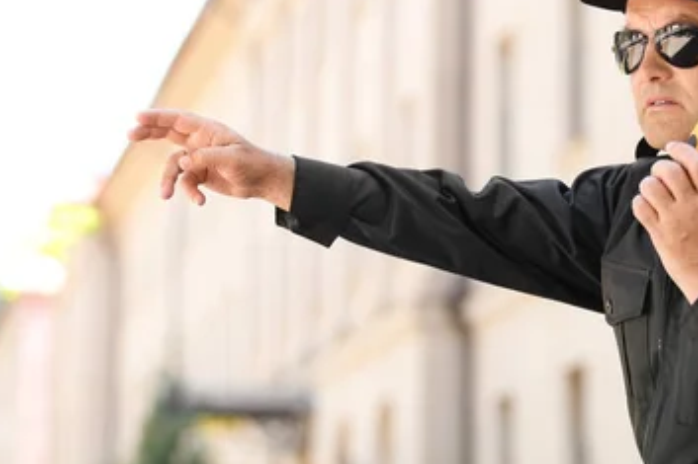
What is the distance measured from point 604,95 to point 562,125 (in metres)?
1.61

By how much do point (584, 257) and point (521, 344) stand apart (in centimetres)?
2170

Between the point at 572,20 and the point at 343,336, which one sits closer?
the point at 572,20

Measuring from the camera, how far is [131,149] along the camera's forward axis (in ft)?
207

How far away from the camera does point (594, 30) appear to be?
2346 cm

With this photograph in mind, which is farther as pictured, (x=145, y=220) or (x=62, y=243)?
(x=145, y=220)

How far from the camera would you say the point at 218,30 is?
166ft

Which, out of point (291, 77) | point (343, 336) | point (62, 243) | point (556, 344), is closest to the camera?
point (62, 243)

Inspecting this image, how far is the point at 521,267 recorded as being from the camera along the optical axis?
403cm

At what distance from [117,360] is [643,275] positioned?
227 ft

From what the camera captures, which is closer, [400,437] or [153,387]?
[400,437]

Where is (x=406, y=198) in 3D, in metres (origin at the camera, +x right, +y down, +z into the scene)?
(0.10, -0.06, 4.01)

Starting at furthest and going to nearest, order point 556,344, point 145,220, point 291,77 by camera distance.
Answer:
1. point 145,220
2. point 291,77
3. point 556,344

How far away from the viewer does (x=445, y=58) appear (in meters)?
29.1

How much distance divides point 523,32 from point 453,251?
73.7ft

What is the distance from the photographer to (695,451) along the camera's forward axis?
11.1 feet

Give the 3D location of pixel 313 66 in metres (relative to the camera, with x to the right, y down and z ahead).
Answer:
(-0.61, -2.85, 39.38)

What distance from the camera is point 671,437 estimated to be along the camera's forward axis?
11.2 feet

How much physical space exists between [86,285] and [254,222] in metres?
29.4

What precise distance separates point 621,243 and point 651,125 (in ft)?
0.66

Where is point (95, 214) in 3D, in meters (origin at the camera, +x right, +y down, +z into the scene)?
(-1.99, -0.14, 18.12)

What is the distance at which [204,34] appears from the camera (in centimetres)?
5127

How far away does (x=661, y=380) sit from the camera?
3464 millimetres
